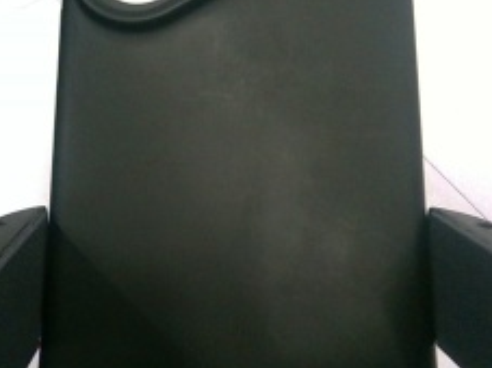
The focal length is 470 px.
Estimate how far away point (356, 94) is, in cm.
8.4
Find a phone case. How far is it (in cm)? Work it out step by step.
Pixel: (235, 221)
Edge pixels: (50, 212), (423, 212)
Size in pixels = 423 − 50 = 373 px
Real size ≈ 6.6 cm
Distance = focal length × real size ÷ size in pixels = 470 × 6.6 ÷ 373 = 8.3 cm
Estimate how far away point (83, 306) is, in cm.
8.0
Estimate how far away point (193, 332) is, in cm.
7.9
